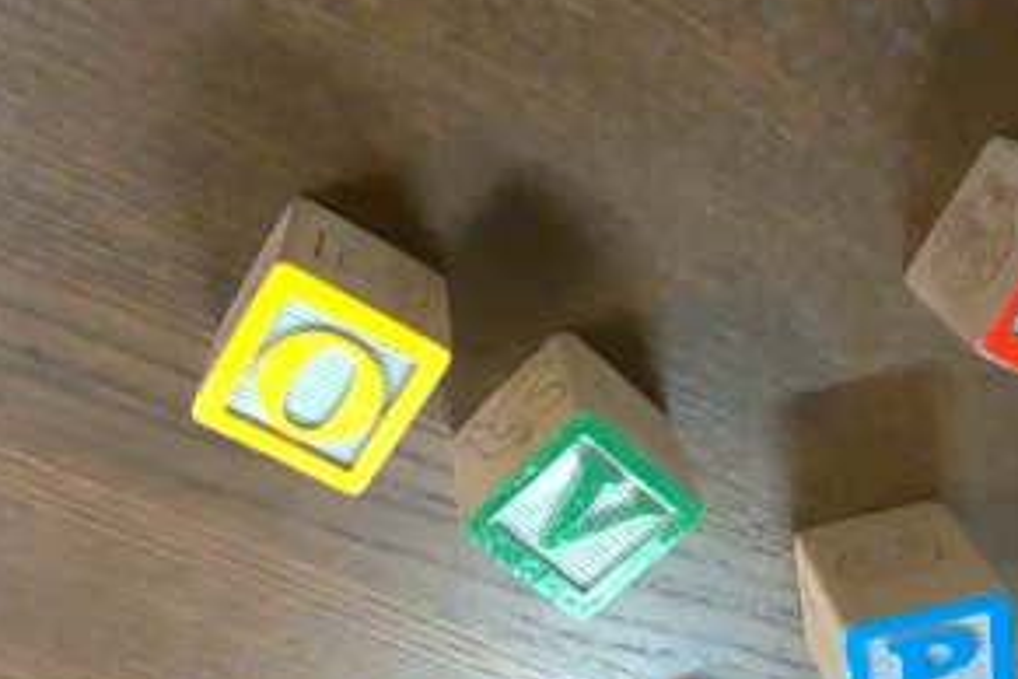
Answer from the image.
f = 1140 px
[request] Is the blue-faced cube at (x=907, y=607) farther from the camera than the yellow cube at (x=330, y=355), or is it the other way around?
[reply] the blue-faced cube
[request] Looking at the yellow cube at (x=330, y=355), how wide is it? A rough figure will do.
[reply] 3 centimetres
